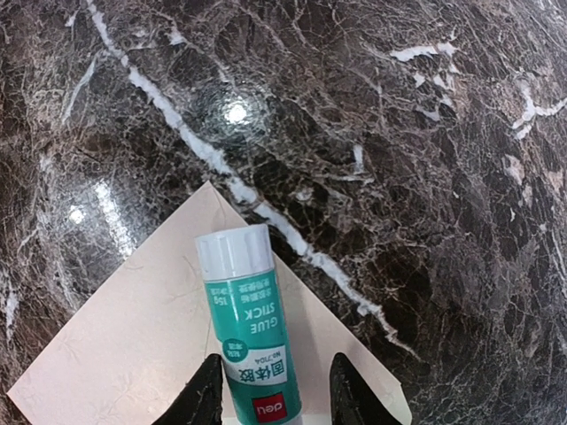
- am I lined up on the teal-and-white glue stick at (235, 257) to within 2 cm
= no
- am I lined up on the envelope to within 3 cm
= no
